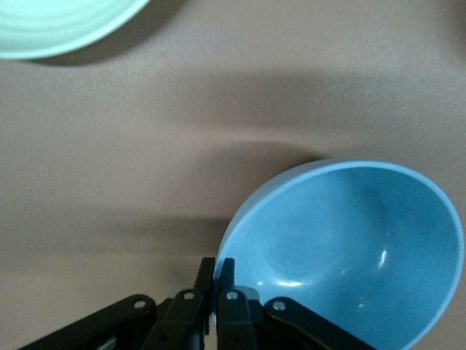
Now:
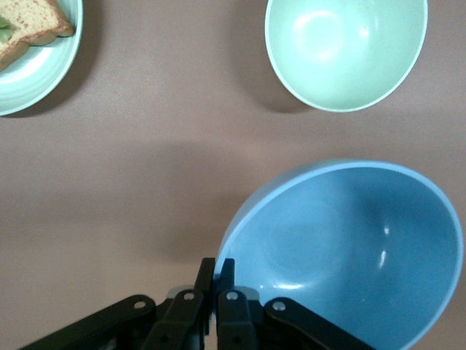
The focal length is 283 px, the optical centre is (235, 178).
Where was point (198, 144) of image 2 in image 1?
[363, 126]
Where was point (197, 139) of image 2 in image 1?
[363, 117]
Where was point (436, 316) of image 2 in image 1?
moved
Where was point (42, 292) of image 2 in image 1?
hidden
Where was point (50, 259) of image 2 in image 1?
[108, 292]
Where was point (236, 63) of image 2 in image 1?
out of view
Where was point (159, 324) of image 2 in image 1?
on the gripper
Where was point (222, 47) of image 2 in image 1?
out of view
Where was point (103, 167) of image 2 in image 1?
[203, 157]
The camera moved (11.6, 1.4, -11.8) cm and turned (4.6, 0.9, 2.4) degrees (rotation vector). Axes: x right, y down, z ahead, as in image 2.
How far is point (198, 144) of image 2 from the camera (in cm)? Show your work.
In image 1: (363, 126)
Lens distortion: small
Without the rotation = (363, 126) rotated by (-4.6, -0.9, -2.4) degrees = (354, 144)
Disparity in x = 354 - 198 = 156 px
Pixels from centre = 354 - 235 = 119 px
Depth = (focal length · move right - pixels from centre · move ahead) / disparity = (283 · 11.6 - 119 · (-11.8)) / 156 = (3282.8 - (-1404.2)) / 156 = 4687 / 156 = 30.0 cm
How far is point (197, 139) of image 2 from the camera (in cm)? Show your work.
In image 1: (363, 117)
Lens distortion: small
Without the rotation = (363, 117) rotated by (-4.6, -0.9, -2.4) degrees = (354, 136)
Disparity in x = 354 - 197 = 157 px
Pixels from centre = 354 - 235 = 119 px
Depth = (focal length · move right - pixels from centre · move ahead) / disparity = (283 · 11.6 - 119 · (-11.8)) / 157 = (3282.8 - (-1404.2)) / 157 = 4687 / 157 = 29.9 cm
